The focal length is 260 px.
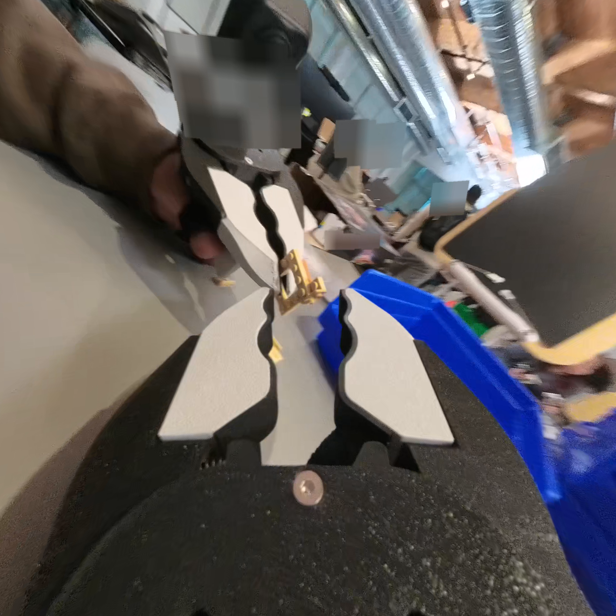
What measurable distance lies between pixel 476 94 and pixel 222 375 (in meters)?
6.745

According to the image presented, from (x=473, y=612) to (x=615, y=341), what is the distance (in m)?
0.611

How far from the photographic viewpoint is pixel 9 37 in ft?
0.610

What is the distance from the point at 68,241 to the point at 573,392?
2130 millimetres

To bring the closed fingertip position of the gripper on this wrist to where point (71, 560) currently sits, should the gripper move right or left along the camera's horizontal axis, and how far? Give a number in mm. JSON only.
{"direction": "left", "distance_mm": 39}

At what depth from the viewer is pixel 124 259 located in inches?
8.09

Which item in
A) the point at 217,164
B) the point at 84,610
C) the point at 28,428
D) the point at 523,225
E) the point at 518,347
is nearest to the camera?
the point at 84,610

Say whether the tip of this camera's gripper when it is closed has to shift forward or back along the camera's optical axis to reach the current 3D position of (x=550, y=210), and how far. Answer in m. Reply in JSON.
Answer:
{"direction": "forward", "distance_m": 0.381}

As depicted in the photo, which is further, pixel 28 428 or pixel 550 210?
pixel 550 210

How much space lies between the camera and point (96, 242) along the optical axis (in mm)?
198

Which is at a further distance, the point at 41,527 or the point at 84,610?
the point at 41,527

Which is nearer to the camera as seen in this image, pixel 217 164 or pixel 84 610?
pixel 84 610

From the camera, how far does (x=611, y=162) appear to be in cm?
52.4

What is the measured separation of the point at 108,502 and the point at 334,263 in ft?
1.757

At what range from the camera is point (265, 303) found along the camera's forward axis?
11.4cm

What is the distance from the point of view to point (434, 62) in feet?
13.891

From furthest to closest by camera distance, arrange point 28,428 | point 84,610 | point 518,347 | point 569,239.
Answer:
point 518,347 > point 569,239 > point 28,428 > point 84,610

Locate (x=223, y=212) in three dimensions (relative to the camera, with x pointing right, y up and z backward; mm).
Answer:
(-51, 58, -157)

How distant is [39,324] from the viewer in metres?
0.140

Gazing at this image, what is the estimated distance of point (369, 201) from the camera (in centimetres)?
299.0

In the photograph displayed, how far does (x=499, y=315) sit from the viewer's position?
0.504m

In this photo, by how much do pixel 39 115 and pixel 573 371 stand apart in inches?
86.79

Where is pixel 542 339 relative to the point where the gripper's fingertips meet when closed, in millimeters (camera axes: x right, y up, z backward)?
(421, -65, -320)

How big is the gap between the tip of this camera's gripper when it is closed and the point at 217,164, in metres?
0.112

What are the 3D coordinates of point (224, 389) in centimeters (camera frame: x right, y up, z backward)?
(-2.4, -2.3, -7.3)

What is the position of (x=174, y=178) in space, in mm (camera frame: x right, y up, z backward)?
(-107, 104, -207)

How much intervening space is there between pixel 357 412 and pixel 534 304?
58.5 centimetres
